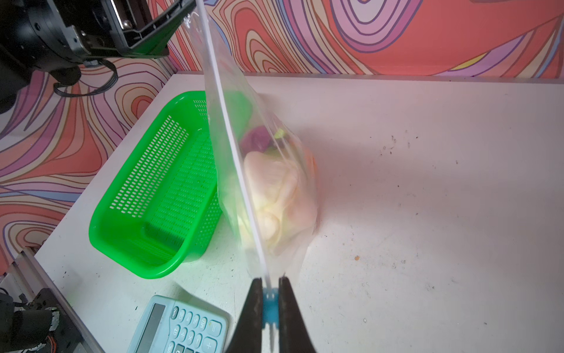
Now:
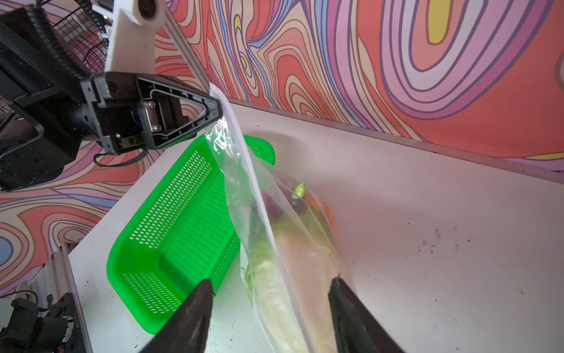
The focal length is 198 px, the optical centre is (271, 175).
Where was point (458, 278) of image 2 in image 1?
[412, 166]
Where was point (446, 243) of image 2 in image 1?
[401, 144]
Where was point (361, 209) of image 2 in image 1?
[331, 137]
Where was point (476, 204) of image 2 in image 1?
[419, 110]
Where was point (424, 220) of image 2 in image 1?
[382, 132]
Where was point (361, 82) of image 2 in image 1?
[315, 24]
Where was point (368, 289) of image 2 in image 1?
[346, 193]
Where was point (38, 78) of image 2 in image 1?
moved
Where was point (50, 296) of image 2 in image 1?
[23, 295]
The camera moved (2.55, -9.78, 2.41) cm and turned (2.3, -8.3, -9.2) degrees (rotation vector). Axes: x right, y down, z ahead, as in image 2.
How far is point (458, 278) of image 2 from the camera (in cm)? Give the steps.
Match in image 1: (412, 166)
Lens distortion: small, but non-square pixels can throw off triangulation
Estimated depth ≈ 28.7 cm
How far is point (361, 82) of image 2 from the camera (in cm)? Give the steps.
Match in image 1: (315, 24)
Lens distortion: small, but non-square pixels can throw off triangulation
Estimated depth ≈ 43.3 cm
